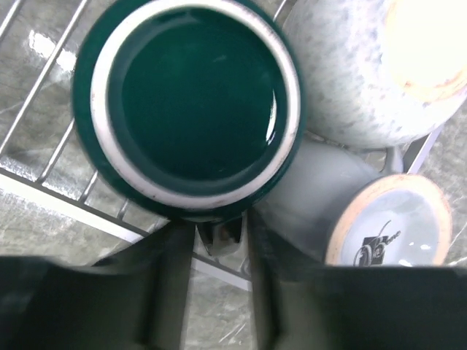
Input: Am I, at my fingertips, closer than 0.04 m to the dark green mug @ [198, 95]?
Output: No.
